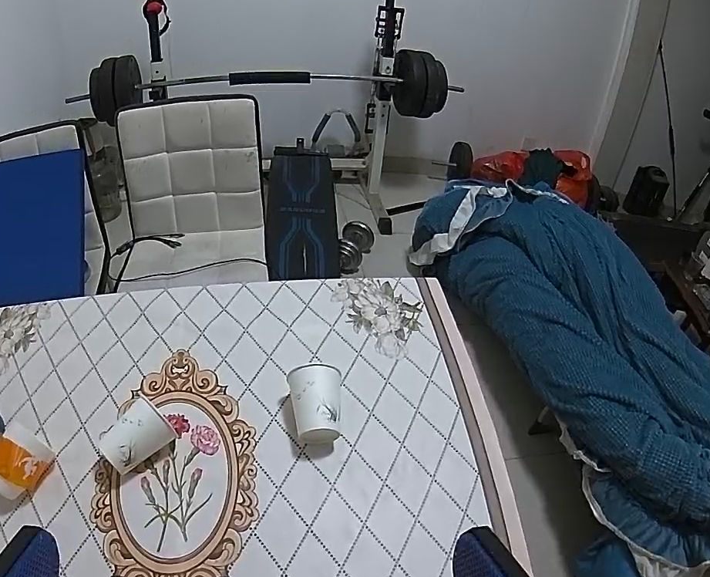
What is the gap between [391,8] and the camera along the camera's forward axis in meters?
1.873

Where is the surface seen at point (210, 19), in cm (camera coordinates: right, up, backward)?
(-60.0, 134.7, -197.6)

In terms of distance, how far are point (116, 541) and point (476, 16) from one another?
271.4 centimetres

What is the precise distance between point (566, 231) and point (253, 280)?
1217 millimetres

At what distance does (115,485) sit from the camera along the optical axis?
20.21 inches

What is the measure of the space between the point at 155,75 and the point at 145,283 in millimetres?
1192

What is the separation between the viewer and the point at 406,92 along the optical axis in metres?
2.056

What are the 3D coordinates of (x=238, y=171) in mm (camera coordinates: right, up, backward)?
(-329, 357, -1359)

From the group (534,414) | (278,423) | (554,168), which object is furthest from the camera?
(554,168)

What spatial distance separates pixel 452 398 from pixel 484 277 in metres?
1.049

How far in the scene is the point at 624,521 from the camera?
0.986m

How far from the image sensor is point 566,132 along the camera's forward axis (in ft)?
9.213

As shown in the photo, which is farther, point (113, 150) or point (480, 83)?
point (480, 83)

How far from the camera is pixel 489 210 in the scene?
70.92 inches

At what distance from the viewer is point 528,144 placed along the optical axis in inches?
112.06

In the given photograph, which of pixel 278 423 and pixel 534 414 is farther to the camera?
pixel 534 414

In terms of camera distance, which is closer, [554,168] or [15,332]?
[15,332]

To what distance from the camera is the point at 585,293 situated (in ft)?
5.125

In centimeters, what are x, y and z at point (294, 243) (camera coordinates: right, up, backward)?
(-23.7, 18.3, -190.3)

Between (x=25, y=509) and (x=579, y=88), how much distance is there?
10.672 feet

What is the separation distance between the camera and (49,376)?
62.2 centimetres

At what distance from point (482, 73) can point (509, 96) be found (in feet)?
0.778

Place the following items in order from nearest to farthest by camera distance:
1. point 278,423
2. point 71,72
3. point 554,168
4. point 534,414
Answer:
point 278,423
point 534,414
point 71,72
point 554,168
